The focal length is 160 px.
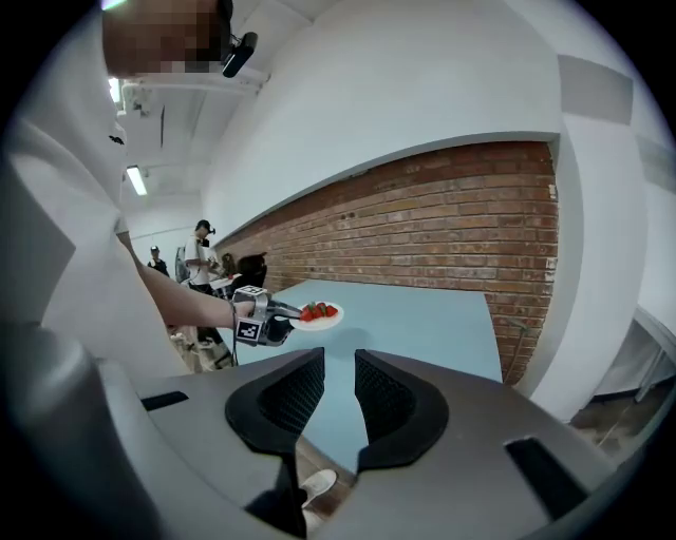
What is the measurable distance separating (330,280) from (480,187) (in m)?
1.062

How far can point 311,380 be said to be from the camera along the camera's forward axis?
0.091 meters

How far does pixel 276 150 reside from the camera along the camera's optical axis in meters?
1.031

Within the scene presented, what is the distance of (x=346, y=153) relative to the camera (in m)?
0.719

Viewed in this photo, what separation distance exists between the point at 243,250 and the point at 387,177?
7.345 ft

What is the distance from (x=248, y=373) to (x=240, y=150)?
87.66 inches

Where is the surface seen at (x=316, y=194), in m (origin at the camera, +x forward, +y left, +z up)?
(1.079, 0.171, 0.549)

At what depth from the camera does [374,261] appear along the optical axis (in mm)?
937

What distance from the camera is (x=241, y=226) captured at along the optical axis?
1.749 m

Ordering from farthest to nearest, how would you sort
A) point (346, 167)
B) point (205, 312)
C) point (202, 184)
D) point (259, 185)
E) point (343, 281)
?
point (202, 184), point (259, 185), point (343, 281), point (346, 167), point (205, 312)

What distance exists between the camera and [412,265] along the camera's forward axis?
2.641 feet

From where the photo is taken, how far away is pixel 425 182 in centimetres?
65.8

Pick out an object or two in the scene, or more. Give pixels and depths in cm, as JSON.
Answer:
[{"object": "plate", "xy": [319, 325], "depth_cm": 41.7}]

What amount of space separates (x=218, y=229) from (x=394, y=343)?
10.635 ft

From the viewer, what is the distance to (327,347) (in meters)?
0.471

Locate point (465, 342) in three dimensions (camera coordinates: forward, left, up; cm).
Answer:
(36.5, -35.6, -20.4)

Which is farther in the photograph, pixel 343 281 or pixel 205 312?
pixel 343 281

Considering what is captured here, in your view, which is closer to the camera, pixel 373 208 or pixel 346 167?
pixel 346 167
